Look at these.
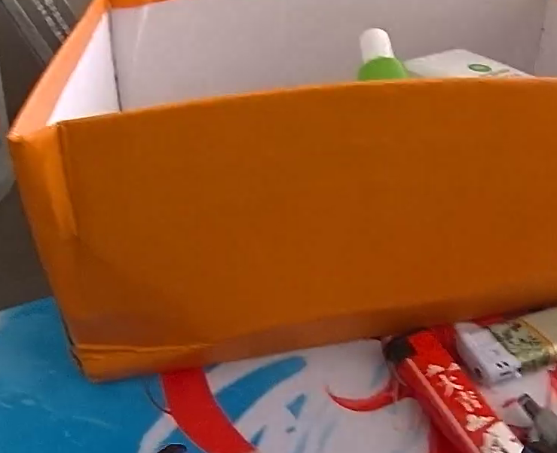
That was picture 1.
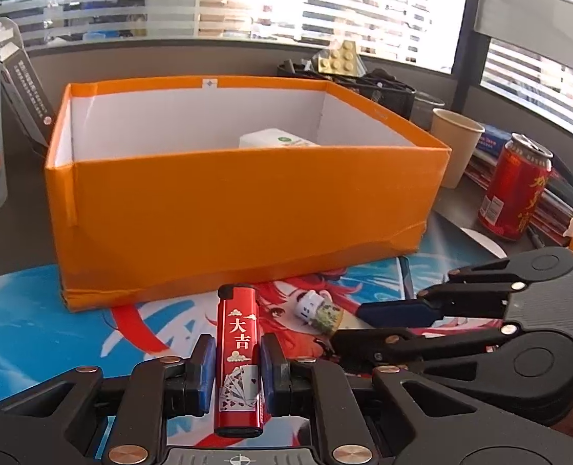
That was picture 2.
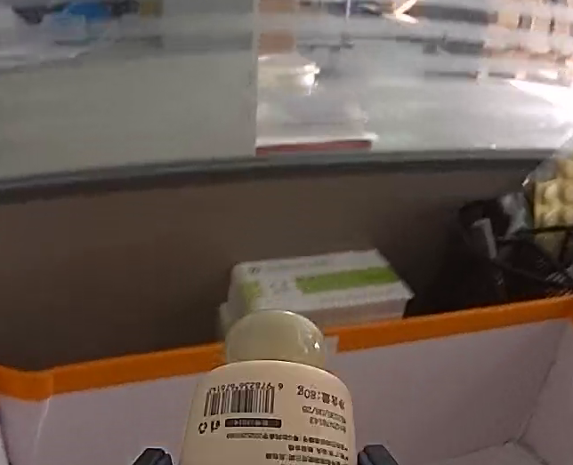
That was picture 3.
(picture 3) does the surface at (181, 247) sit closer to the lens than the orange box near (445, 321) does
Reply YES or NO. NO
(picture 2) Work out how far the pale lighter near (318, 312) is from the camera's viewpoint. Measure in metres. Somewhere near 0.238 meters.
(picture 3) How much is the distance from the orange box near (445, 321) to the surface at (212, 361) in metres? Straight line: 0.108 meters.
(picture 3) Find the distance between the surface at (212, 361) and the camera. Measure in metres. The depth is 0.265 meters.
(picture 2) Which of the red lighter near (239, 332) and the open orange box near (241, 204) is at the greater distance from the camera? The open orange box, it's more distant.
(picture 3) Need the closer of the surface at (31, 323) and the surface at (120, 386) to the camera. The surface at (120, 386) is closer.
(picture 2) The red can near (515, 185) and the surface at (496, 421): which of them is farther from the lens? Probably the red can near (515, 185).
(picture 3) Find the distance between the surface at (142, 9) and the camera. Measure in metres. About 0.317 meters.
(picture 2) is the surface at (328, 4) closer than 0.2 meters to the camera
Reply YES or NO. NO
